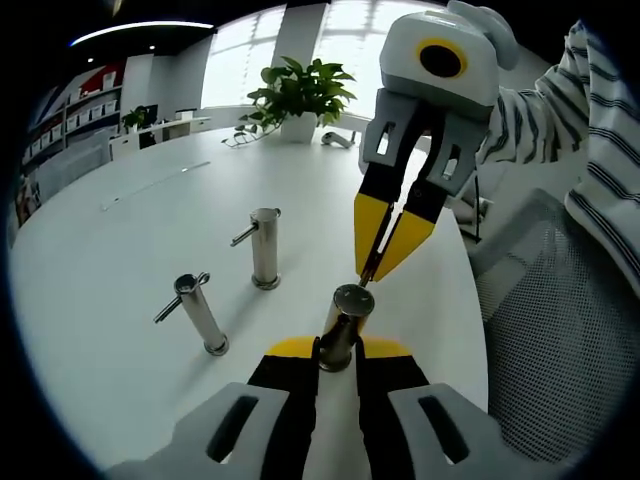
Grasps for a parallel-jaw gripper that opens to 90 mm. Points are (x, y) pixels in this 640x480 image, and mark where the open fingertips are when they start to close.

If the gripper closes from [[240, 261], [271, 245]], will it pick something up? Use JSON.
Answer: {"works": false, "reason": "too_narrow"}

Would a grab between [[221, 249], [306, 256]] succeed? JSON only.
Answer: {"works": true}

